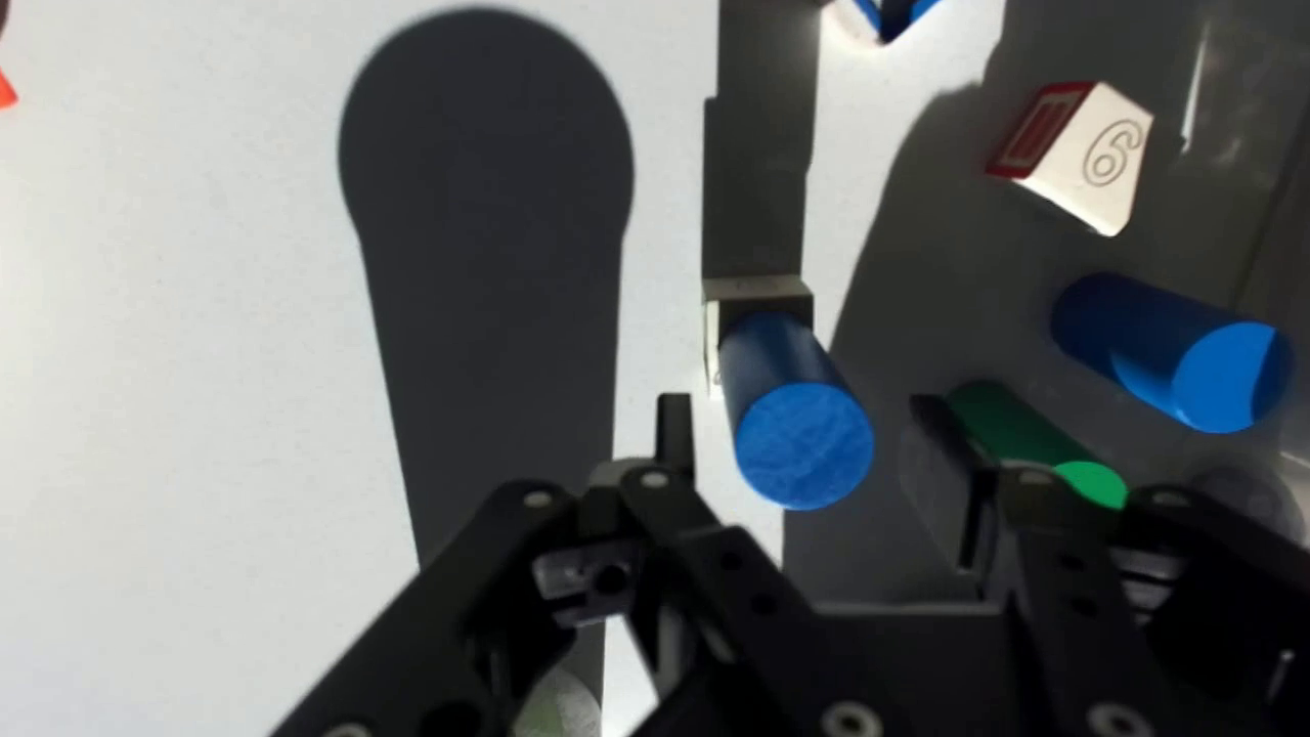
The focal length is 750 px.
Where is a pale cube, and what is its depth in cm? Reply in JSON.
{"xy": [758, 290], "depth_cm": 21.5}
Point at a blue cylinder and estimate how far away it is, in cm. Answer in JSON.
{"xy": [804, 440], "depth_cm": 16.7}
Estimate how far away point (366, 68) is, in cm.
21.5
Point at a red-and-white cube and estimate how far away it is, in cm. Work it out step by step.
Location: (1085, 154)
Edge pixels: (1025, 116), (1138, 178)
Apparent span = √((1138 - 1025)² + (178 - 116)²) = 129 px
Actual span ≈ 3.4 cm
Distance = focal length · actual span / apparent span = 750 · 3.4 / 129 = 19.8 cm
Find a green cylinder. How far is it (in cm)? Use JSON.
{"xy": [1023, 436], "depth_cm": 21.1}
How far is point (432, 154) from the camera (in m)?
0.223
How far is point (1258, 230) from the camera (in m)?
0.231
